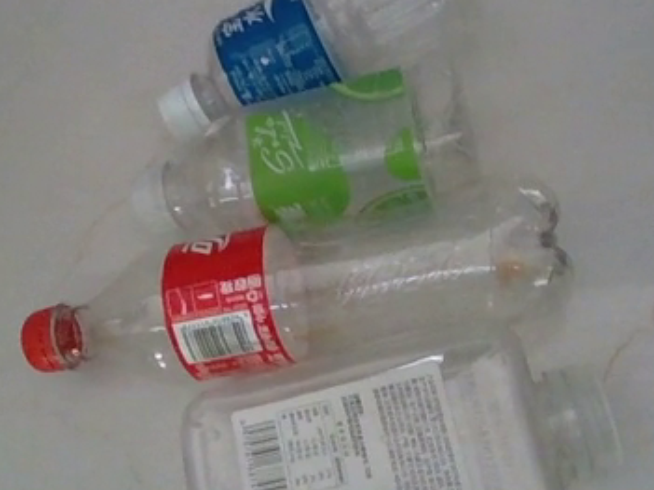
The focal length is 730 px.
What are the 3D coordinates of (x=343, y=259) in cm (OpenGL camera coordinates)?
(0.7, -0.6, -30.3)

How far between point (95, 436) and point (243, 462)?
110 mm

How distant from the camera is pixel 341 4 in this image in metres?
0.330

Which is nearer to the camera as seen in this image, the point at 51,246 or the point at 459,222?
the point at 459,222

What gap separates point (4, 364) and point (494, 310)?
0.840ft

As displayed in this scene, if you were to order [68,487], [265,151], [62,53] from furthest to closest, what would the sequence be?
[62,53] > [68,487] > [265,151]

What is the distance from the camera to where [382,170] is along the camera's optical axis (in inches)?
12.12

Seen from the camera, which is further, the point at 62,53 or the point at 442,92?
the point at 62,53

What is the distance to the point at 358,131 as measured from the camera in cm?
31.1

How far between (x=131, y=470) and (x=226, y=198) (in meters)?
0.139

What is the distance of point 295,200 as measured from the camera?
1.040 ft

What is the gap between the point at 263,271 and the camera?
11.69 inches

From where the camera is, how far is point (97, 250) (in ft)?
1.288

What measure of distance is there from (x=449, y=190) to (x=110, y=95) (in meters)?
0.220

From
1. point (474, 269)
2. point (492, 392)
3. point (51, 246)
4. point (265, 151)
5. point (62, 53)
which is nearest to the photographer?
point (492, 392)

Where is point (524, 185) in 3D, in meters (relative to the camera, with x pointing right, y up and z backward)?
(0.092, 0.028, -0.343)

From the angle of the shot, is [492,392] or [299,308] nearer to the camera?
[492,392]

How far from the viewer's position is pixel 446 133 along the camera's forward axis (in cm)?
30.2

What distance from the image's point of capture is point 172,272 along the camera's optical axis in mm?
308

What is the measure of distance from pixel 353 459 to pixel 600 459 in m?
0.090

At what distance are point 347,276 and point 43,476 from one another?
188 mm

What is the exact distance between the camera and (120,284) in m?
0.335

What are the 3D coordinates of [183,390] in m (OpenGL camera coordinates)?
(-0.070, -0.071, -0.355)
